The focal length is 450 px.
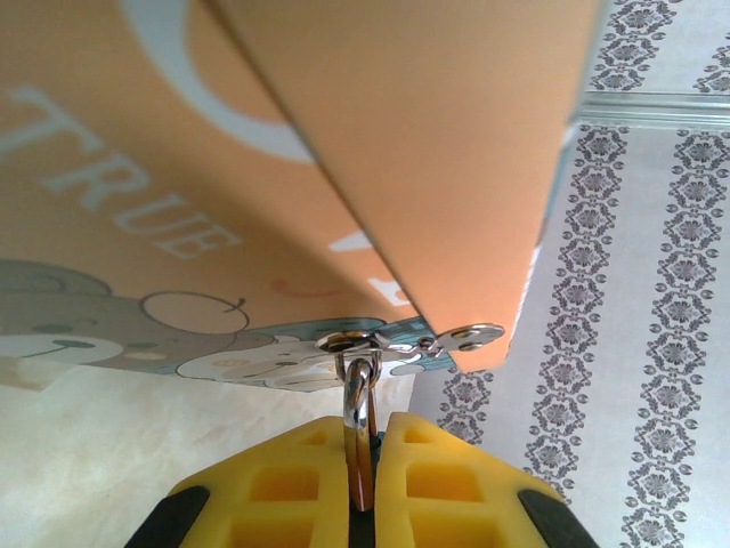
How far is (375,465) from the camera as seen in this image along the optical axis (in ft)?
0.23

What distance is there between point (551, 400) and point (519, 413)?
50mm

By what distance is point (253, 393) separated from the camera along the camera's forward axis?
0.749 ft

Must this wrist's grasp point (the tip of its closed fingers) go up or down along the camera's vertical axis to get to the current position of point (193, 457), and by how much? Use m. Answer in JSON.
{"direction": "down", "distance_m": 0.042}

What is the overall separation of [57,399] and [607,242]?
71.9 centimetres

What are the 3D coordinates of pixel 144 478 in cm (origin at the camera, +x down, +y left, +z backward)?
(7.4, 7.9, -16.4)

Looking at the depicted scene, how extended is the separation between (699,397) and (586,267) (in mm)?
224

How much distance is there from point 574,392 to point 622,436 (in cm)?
8.2

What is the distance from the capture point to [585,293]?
0.67 metres

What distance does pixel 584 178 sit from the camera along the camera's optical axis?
2.289 ft

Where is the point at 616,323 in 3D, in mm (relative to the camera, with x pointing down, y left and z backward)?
(67, -376, -646)

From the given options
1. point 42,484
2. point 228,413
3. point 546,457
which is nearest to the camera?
point 42,484

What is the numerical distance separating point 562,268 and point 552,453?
271 millimetres

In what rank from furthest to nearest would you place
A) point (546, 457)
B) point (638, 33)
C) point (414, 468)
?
point (546, 457) > point (638, 33) > point (414, 468)

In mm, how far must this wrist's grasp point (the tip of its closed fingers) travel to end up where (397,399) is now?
479

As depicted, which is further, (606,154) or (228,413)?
(606,154)

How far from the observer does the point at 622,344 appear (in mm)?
639

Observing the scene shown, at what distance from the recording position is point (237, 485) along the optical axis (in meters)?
0.06

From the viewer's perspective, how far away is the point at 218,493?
0.06 metres

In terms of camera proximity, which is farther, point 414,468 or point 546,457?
point 546,457

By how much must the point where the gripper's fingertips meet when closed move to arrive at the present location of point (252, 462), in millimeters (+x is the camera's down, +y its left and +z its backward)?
(-5, 17, 23)

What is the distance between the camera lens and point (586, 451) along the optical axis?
62.6 centimetres

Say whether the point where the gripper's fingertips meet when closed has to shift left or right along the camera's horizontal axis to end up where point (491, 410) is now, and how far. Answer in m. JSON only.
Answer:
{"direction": "right", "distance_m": 0.200}

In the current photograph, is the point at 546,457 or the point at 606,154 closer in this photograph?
the point at 546,457

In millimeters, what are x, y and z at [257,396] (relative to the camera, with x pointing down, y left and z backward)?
(62, 52, -233)

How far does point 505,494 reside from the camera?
0.204ft

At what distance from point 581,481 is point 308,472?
2.247ft
